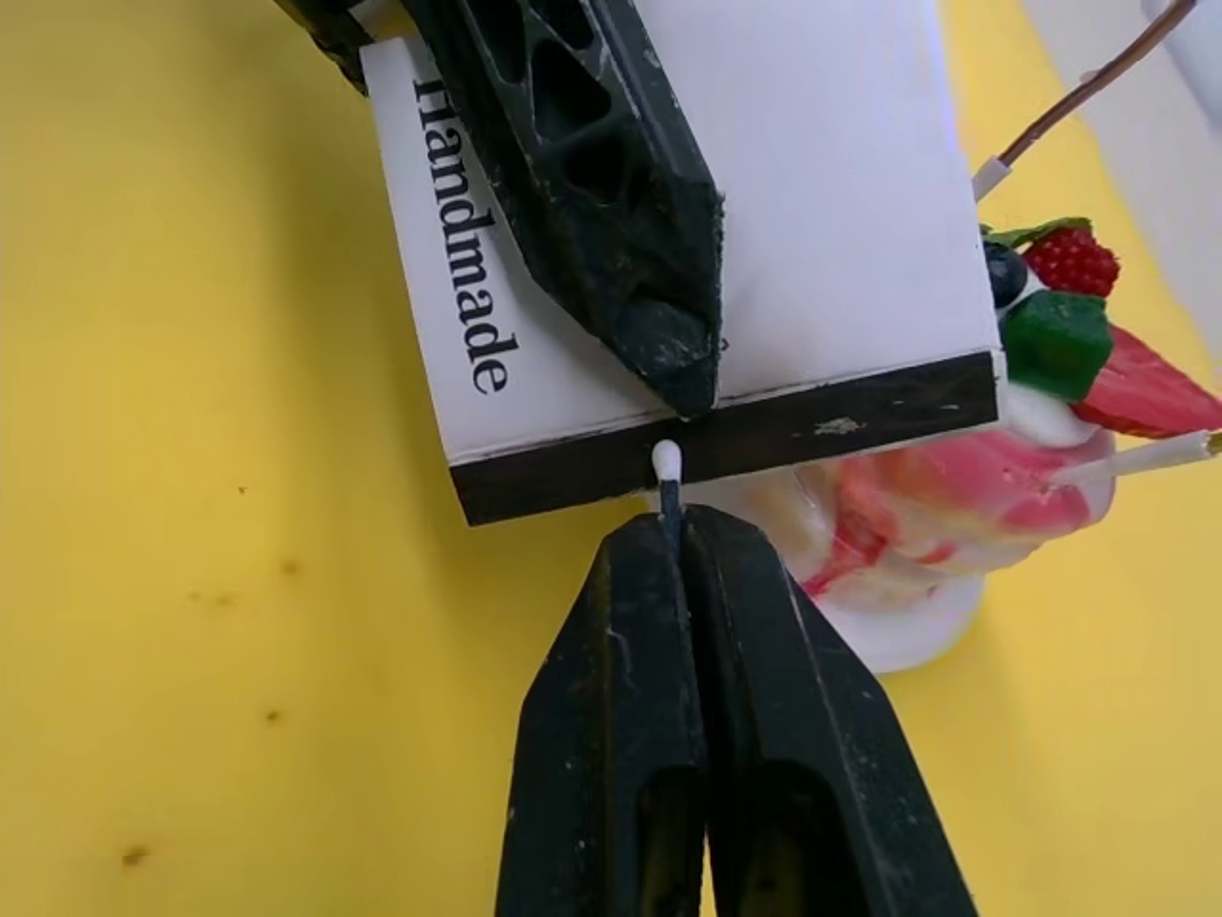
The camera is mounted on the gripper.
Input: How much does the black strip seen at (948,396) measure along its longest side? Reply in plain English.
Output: A ruler laid along the black strip seen at (948,396) would read about 3.2 inches.
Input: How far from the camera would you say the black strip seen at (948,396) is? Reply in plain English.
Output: The black strip seen at (948,396) appears at a camera distance of 4.2 inches.
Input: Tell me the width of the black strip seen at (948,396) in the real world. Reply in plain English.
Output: The true width of the black strip seen at (948,396) is 0.4 inches.
